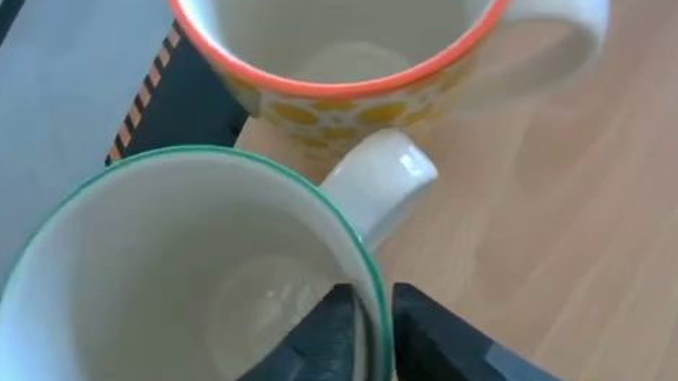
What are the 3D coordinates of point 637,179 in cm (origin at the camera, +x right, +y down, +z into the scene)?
(12.4, -0.4, 19.6)

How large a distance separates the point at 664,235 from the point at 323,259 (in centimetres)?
15.4

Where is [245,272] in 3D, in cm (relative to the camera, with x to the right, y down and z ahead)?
(-2.9, 2.5, 14.0)

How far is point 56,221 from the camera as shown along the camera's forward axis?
99 millimetres

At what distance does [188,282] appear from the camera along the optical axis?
5.22 inches

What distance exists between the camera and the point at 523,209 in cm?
19.7

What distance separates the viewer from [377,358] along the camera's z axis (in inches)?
3.51

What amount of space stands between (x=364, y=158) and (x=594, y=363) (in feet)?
0.466

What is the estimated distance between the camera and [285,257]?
13.7 centimetres

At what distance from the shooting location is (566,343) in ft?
0.602

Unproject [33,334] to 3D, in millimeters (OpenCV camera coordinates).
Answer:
(-69, 32, 100)

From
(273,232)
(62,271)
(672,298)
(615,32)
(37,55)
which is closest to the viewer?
(62,271)

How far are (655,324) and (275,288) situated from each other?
0.503 ft

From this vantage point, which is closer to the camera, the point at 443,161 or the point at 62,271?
the point at 62,271

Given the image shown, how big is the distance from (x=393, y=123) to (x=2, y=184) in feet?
3.407

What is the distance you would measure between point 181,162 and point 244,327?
0.064 metres

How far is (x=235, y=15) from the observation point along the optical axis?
134 millimetres

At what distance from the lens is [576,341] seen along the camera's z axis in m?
0.183

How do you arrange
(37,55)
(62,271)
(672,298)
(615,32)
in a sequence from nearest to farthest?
(62,271) → (672,298) → (615,32) → (37,55)

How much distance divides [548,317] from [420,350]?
13.0cm

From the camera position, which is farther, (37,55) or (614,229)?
(37,55)

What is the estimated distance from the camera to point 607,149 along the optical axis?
20.0 centimetres
